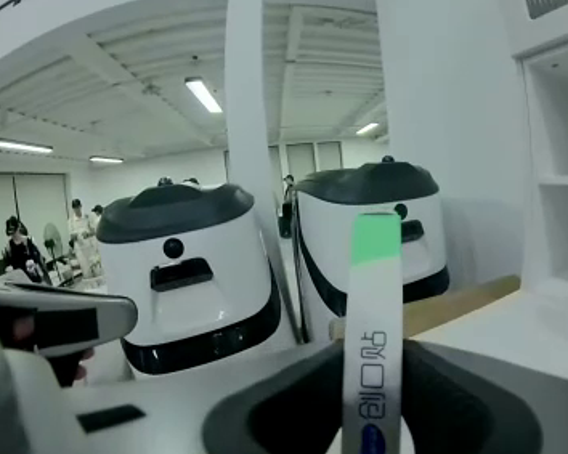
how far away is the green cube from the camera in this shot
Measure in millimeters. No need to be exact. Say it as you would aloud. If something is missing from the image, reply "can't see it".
can't see it

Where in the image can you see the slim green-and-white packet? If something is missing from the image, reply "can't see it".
(373, 339)

